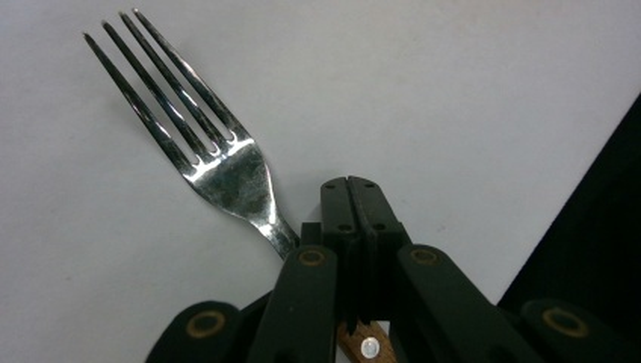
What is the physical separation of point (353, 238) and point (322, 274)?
14 mm

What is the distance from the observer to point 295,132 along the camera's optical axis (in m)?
0.112

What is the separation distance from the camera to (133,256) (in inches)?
3.84

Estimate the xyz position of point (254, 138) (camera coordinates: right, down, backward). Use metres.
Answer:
(-0.022, -0.014, -0.109)

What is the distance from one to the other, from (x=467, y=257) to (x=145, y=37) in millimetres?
135

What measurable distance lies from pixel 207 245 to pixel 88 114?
0.054 meters

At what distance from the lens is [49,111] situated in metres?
0.097

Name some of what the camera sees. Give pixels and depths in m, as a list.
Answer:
- metal fork (204, 148): 0.104 m

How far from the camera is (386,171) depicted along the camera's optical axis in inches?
4.65

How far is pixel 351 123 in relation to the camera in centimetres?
11.7

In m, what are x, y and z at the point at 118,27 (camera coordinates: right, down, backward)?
(-0.064, -0.049, -0.104)

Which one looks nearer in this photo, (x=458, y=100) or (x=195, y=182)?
(x=195, y=182)

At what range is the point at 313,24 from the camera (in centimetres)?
11.8

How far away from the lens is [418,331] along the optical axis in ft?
0.198

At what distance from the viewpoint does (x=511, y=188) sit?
0.423 feet

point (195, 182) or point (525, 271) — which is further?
point (525, 271)

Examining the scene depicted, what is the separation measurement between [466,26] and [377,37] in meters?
0.040
